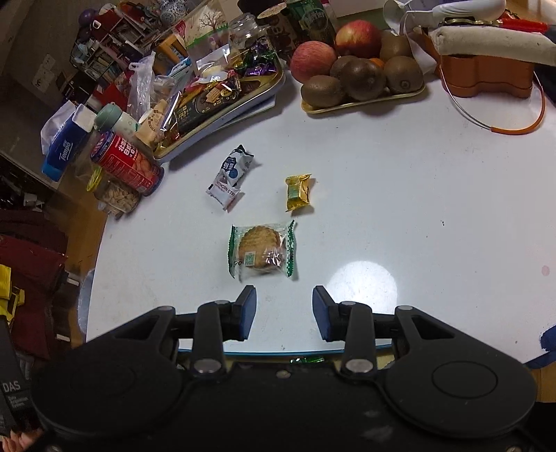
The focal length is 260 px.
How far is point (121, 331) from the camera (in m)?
0.07
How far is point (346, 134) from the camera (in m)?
0.32
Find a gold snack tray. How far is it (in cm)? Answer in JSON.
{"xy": [305, 107], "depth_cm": 36.1}
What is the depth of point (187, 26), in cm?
50.5
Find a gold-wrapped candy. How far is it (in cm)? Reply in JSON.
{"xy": [298, 184], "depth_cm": 29.8}
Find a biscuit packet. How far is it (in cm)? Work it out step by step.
Pixel: (265, 248)
Edges: (260, 225), (263, 273)
Span in the image = sqrt((263 - 260)^2 + (273 - 225)^2) = 48 px
Physical span: about 5.4 cm
Distance from the camera = focal length * physical span / span in the image = 260 * 5.4 / 48 = 29.2 cm
